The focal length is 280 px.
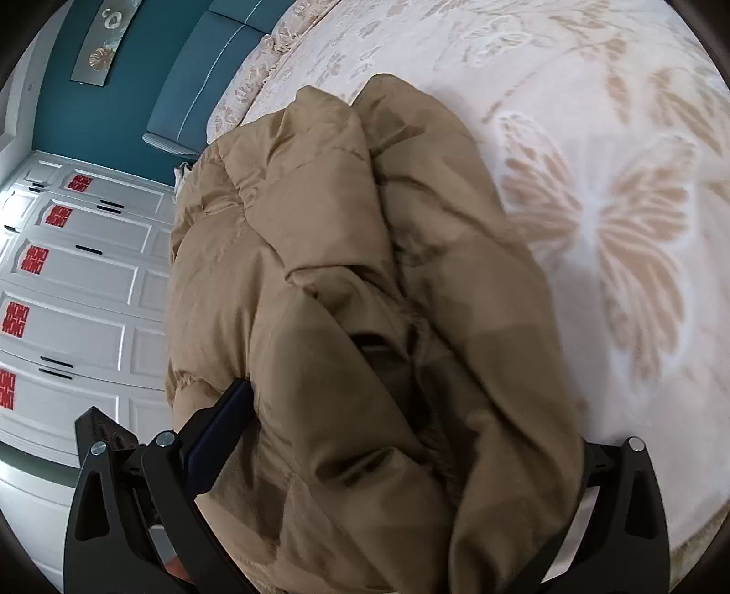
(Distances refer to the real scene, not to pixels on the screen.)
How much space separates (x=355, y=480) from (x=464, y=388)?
0.152ft

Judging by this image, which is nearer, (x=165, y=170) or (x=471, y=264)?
(x=471, y=264)

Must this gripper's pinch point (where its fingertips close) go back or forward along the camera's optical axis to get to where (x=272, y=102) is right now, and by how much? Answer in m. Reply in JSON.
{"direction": "forward", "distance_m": 0.481}

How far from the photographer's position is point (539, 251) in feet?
0.300

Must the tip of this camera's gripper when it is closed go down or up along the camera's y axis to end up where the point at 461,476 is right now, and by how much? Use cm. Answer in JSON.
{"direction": "down", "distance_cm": 2.6}

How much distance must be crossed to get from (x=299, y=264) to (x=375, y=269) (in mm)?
28

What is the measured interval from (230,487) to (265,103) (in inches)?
39.03

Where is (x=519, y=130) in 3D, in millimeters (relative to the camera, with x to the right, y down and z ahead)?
(75, -80, 103)

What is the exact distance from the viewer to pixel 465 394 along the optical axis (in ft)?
0.280

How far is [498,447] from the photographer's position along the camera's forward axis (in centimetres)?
7.0

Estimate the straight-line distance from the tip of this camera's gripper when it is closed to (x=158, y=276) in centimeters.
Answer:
181.9

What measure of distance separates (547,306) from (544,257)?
2.1 centimetres

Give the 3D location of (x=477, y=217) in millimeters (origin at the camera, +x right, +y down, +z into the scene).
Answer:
(42, -30, 97)

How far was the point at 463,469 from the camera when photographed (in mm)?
80

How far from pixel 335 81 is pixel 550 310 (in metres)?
0.390

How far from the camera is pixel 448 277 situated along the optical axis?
98 millimetres

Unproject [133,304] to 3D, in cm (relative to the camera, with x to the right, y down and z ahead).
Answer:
(-131.2, 4.4, 119.4)

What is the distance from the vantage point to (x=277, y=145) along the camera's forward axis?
148 millimetres

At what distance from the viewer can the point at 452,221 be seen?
103 mm

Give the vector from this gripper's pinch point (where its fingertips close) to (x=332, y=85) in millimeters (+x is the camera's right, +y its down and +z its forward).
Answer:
(-45, -326, 176)

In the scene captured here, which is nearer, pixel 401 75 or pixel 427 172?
pixel 427 172

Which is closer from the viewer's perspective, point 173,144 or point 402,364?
point 402,364

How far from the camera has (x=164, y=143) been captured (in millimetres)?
1311

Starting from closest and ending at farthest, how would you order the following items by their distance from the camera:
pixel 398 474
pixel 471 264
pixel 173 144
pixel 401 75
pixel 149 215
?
pixel 398 474 → pixel 471 264 → pixel 401 75 → pixel 173 144 → pixel 149 215

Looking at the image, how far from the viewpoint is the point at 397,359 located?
97mm

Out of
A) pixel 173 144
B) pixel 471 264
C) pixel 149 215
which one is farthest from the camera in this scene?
pixel 149 215

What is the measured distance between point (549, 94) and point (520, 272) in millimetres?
101
